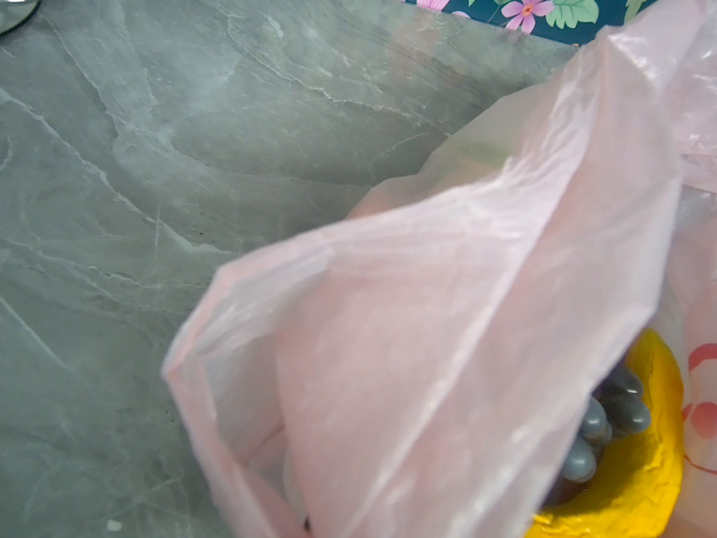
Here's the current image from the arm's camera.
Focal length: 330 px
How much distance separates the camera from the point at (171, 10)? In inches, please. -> The depth is 9.9 inches.
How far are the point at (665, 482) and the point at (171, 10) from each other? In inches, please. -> 16.4 inches
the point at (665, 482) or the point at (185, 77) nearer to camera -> The nearer one is the point at (665, 482).
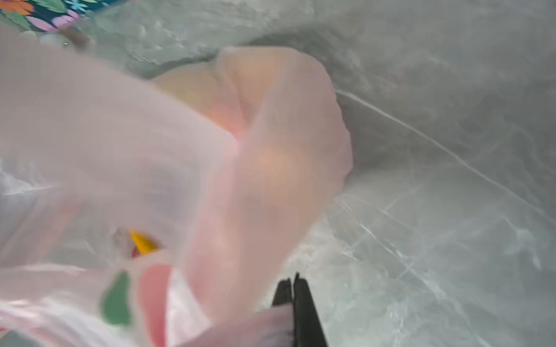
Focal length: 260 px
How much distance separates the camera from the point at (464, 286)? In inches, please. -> The depth is 7.9 inches.
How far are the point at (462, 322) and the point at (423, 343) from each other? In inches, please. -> 1.3 inches
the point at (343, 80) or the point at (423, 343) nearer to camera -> The nearer one is the point at (423, 343).
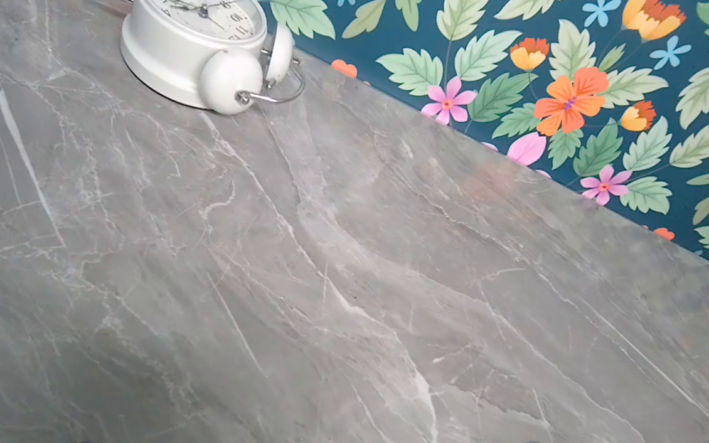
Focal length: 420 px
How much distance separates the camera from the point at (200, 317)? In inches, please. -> The depth is 9.0 inches.
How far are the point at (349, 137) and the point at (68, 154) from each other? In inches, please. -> 9.2 inches
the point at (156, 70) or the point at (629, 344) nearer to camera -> The nearer one is the point at (156, 70).
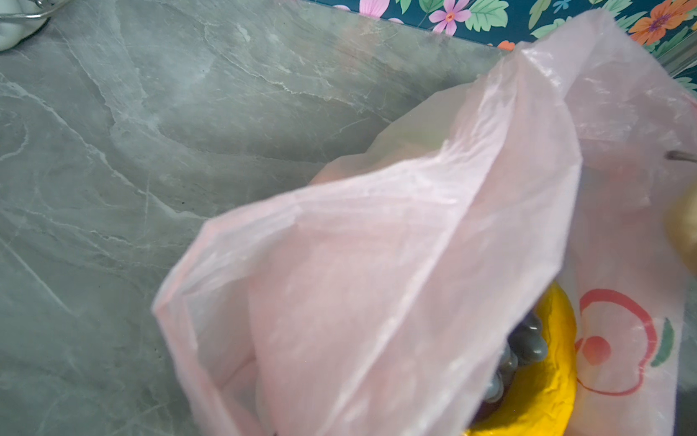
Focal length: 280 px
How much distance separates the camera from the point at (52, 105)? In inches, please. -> The depth is 7.1 inches.
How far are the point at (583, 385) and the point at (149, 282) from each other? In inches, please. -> 11.5 inches
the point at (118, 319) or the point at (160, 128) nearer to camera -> The nearer one is the point at (118, 319).
